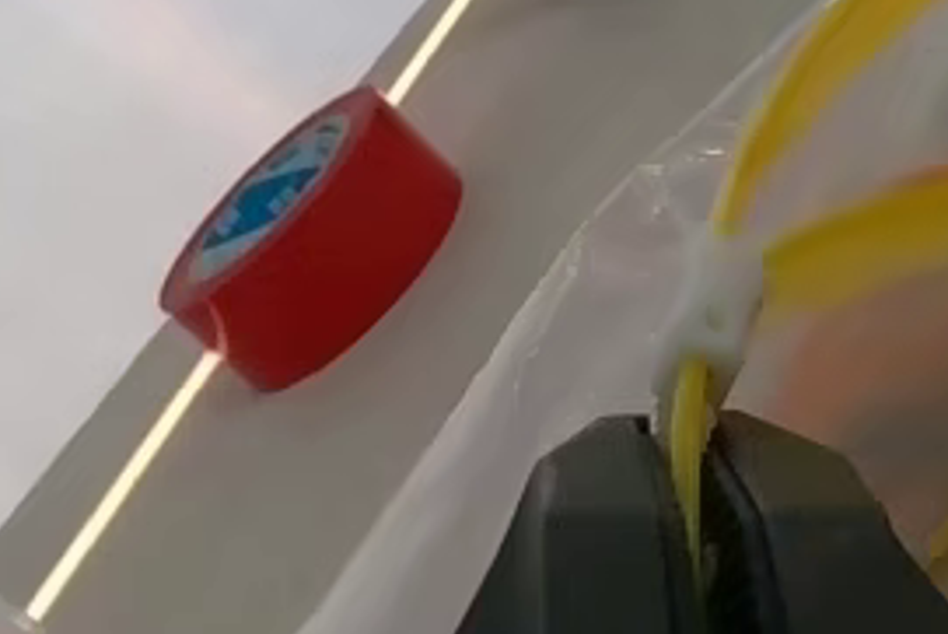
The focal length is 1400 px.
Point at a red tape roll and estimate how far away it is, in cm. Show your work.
Location: (316, 243)
Endpoints: (212, 346), (419, 138)
Size in the image = sqrt((419 - 212)^2 + (346 - 138)^2) = 293 px
Physical size: about 10.3 cm
Depth = focal length * physical size / size in the image = 1400 * 10.3 / 293 = 49.2 cm
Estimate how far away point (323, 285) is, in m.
0.471
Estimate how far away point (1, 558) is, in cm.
59.6
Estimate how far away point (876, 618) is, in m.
0.070
